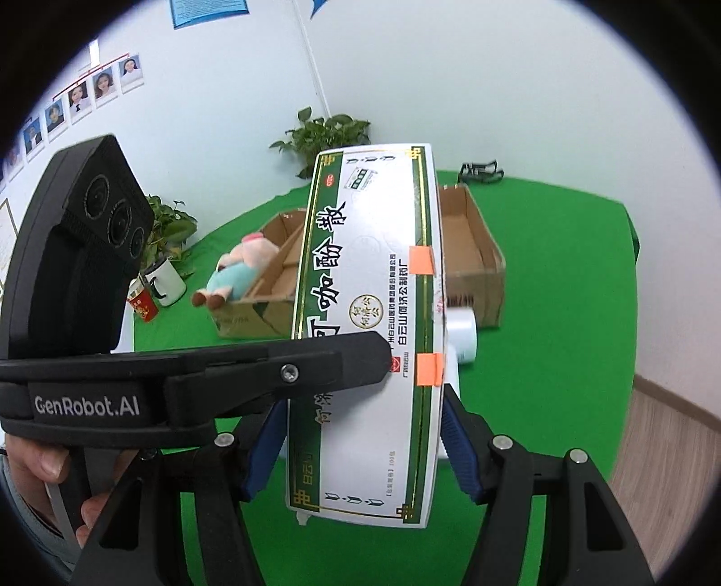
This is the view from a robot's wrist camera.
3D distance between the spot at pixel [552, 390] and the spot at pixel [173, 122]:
138.4 cm
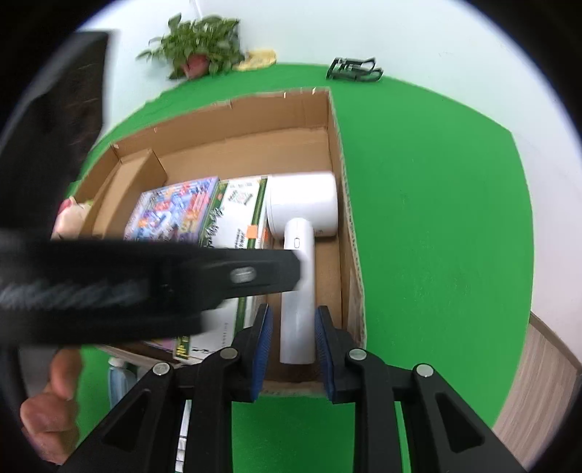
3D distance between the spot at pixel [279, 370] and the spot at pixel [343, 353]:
10.2 cm
